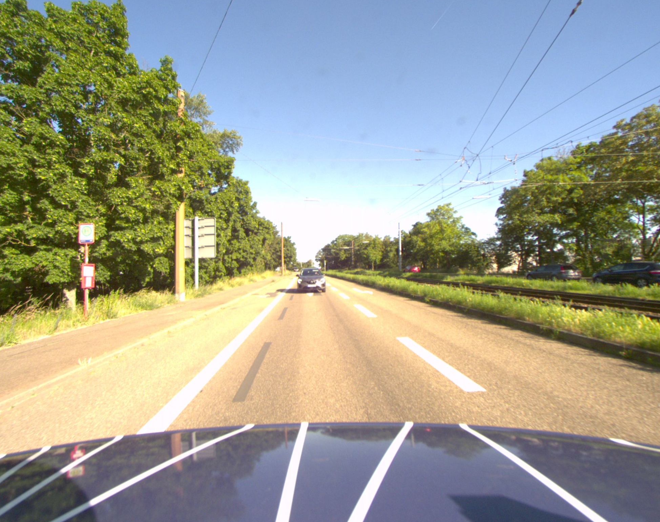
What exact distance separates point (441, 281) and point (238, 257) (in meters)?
20.8

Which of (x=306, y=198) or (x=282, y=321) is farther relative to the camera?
(x=306, y=198)

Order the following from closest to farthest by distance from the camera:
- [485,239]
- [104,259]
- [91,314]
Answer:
1. [91,314]
2. [104,259]
3. [485,239]

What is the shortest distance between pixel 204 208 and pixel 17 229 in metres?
13.7

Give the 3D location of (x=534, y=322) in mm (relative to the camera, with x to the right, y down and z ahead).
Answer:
(4649, 1431, 7479)

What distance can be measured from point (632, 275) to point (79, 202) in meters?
29.7

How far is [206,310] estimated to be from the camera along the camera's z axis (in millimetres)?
12305

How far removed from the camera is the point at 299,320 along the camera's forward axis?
9760mm

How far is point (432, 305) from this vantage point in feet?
40.4

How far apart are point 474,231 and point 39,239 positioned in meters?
61.6

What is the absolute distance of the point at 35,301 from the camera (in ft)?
59.8

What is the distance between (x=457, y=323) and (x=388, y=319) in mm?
1889

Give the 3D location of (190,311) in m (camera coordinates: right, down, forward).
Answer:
(-5.68, 2.03, 12.01)

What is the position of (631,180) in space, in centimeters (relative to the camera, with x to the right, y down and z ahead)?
(2222, -595, 2513)

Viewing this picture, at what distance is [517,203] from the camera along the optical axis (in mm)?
41208

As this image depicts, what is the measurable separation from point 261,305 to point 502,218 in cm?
3301

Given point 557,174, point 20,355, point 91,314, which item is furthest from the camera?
point 557,174

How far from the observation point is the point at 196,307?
13.3 m

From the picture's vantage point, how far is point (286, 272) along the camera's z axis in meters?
68.1

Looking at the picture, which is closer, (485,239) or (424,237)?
(485,239)

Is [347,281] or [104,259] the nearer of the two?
[104,259]

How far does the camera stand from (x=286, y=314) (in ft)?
37.3

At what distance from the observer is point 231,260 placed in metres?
33.2
